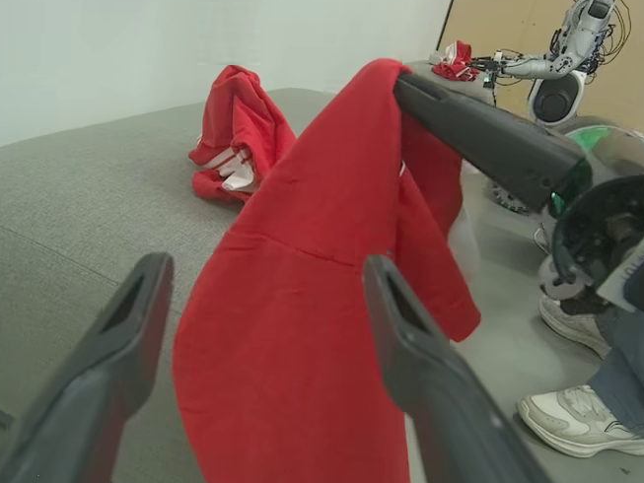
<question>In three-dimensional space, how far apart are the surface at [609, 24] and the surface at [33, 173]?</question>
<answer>Close to 179.2 cm.</answer>
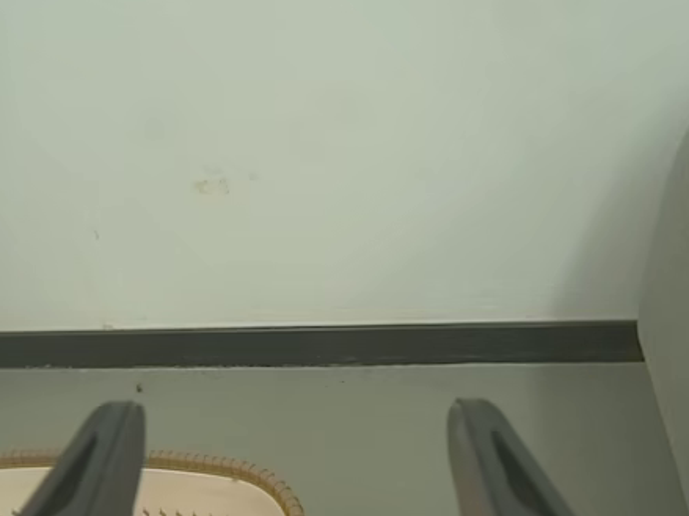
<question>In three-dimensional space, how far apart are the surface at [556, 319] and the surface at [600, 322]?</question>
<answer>Close to 3.8 cm.</answer>
